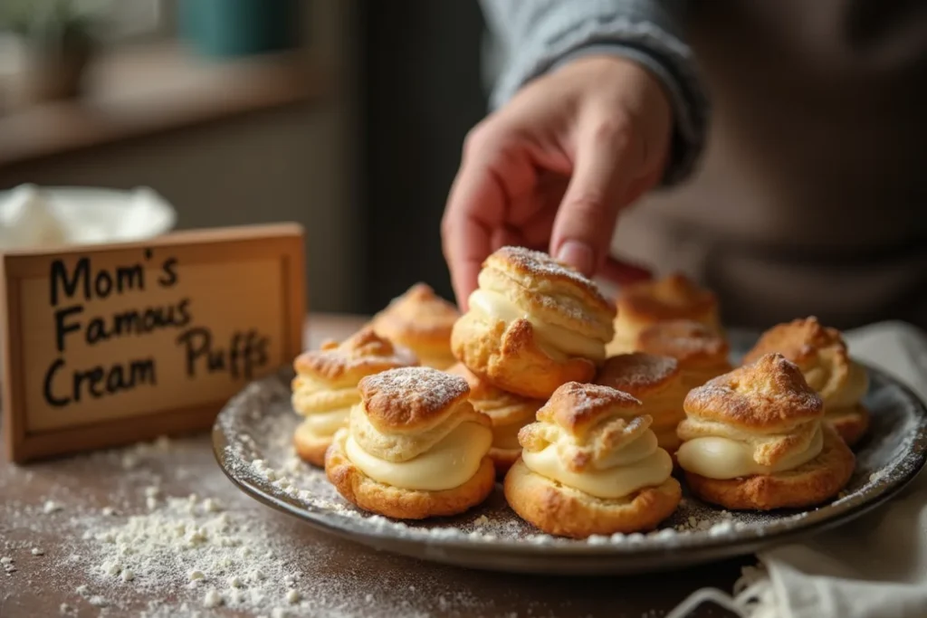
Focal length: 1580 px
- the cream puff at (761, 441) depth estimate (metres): 0.569
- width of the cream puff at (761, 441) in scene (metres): 0.063
